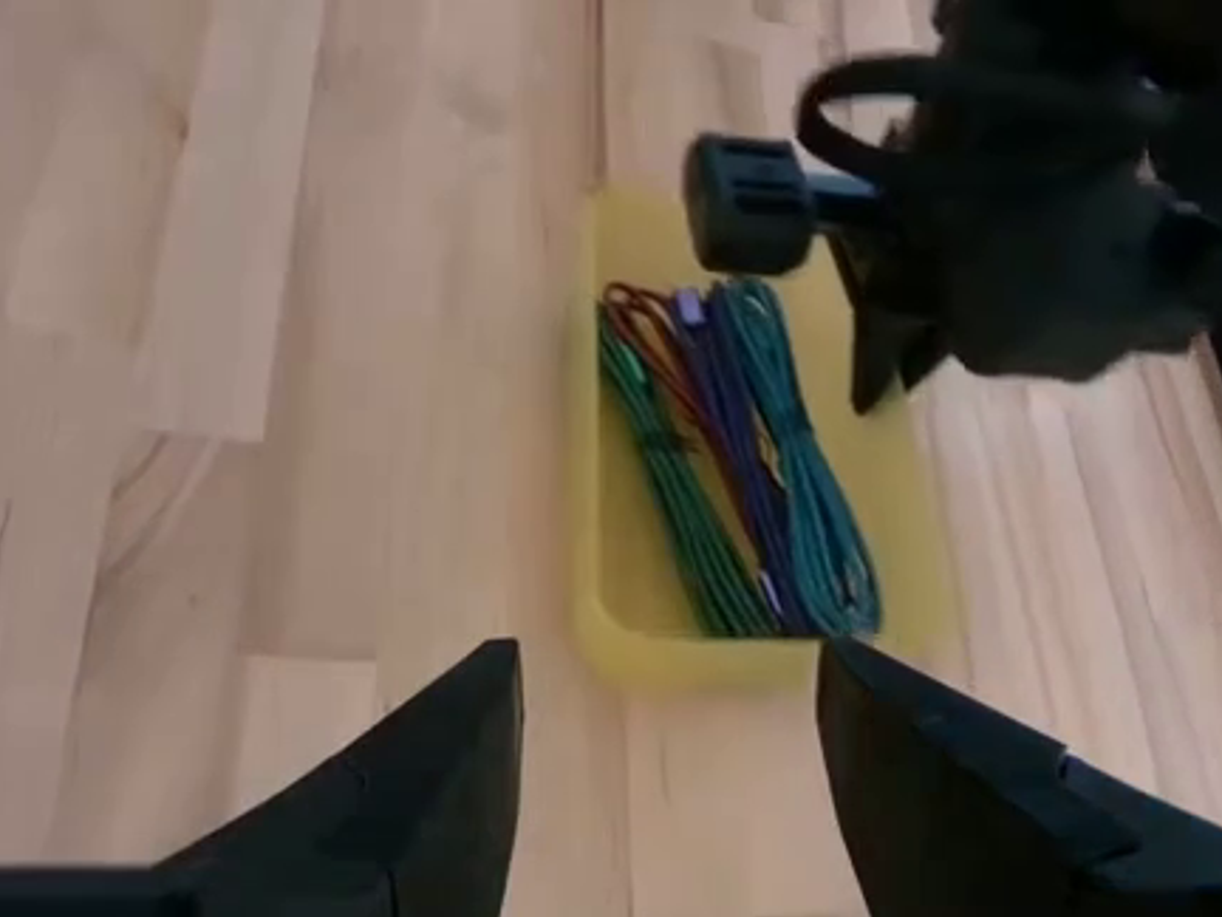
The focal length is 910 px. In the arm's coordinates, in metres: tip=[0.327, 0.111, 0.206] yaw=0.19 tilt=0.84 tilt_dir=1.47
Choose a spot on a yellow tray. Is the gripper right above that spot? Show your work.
Yellow tray: pixel (649, 652)
Where the gripper would land: (427, 840)
Error right in the image ≈ 0.080 m
Error up in the image ≈ 0.071 m
Image right, in the arm's axes = (cos(yaw), sin(yaw)) = (cos(0.19), sin(0.19)) = (0.982, 0.189)
Image up, in the arm's axes = (-sin(yaw), cos(yaw)) = (-0.189, 0.982)
Move = error right * image right + error up * image up = 0.080 * (0.982, 0.189) + 0.071 * (-0.189, 0.982) = (0.065, 0.085) m
Target = tip + move = (0.327, 0.111) + (0.065, 0.085) = (0.392, 0.196) m
Length of the move = sqrt(0.065^2 + 0.085^2) = 0.107 m
Lined up (within 0.02 m)? 0.107 >= 0.02, so no
